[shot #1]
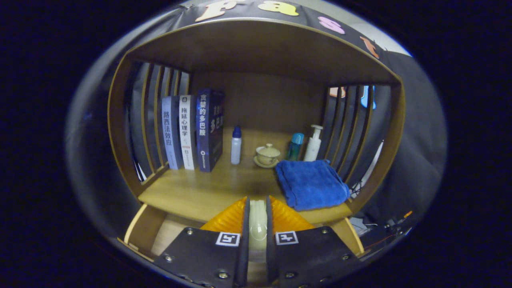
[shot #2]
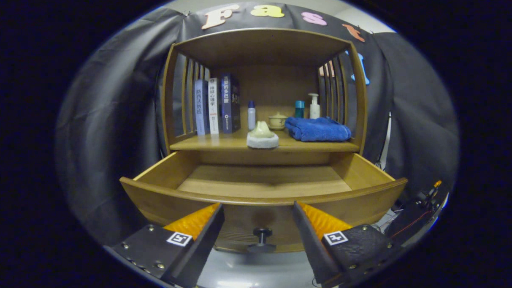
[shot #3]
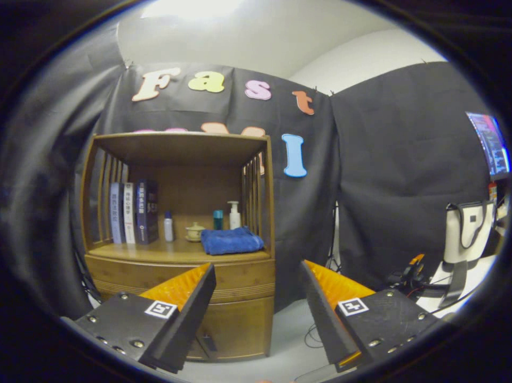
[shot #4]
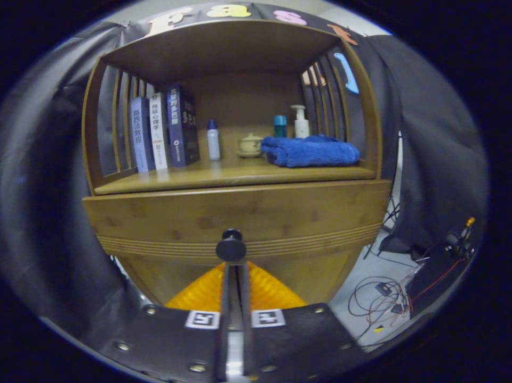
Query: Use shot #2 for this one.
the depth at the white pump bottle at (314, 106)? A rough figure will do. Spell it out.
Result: five hundred nineteen millimetres
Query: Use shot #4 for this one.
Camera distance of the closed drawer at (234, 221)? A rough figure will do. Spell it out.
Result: two hundred forty-two millimetres
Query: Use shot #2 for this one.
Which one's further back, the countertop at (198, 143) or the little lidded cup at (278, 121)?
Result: the little lidded cup
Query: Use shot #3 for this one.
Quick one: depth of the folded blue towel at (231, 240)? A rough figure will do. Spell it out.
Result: four hundred fifty-five millimetres
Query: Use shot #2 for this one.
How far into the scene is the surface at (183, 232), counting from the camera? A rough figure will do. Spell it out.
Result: seventy-one millimetres
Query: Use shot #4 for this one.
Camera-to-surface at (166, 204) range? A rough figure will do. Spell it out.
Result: two hundred twenty-three millimetres
